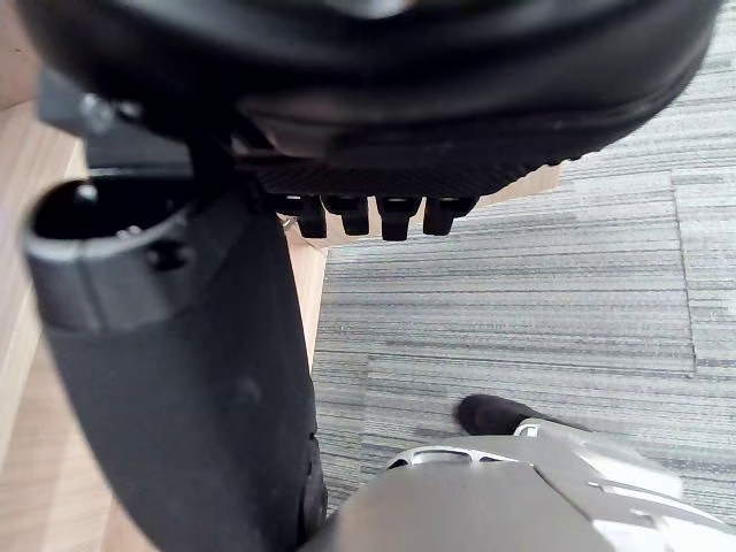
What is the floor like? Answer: The floor is covered in grey, streaky striped carpet.
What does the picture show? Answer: A close view of black robot hardware and a smooth grey-and-white body part, with light wood and a grey striped floor behind them.
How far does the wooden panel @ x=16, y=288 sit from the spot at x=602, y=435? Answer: 0.703 m.
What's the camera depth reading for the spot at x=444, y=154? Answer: 0.060 m.
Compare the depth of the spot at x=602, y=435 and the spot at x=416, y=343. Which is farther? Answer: The spot at x=416, y=343.
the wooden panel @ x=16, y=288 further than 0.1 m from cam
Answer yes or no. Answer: Yes.
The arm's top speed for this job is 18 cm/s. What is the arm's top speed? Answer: 18 cm/s
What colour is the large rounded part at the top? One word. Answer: Black
